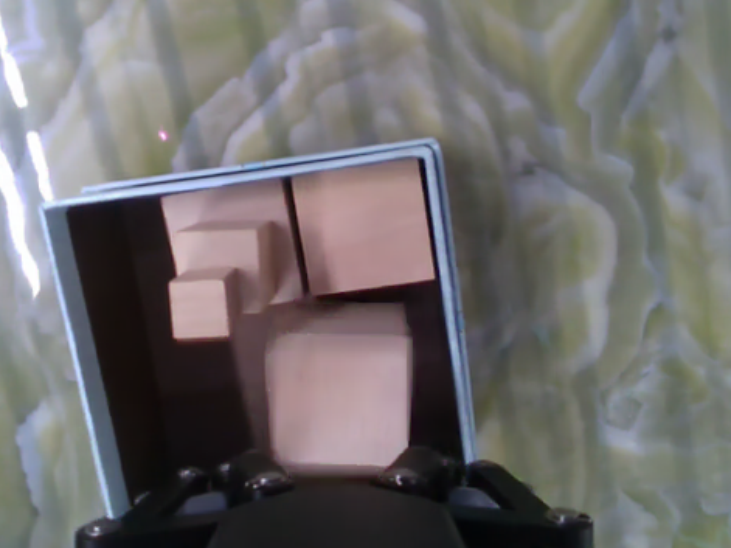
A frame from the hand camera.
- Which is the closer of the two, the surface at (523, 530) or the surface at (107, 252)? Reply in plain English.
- That's the surface at (523, 530).
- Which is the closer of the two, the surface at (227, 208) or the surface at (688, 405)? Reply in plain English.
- That's the surface at (227, 208).
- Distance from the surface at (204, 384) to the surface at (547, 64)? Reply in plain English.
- 21.7 centimetres
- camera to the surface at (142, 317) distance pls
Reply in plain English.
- Looks like 33.2 centimetres.
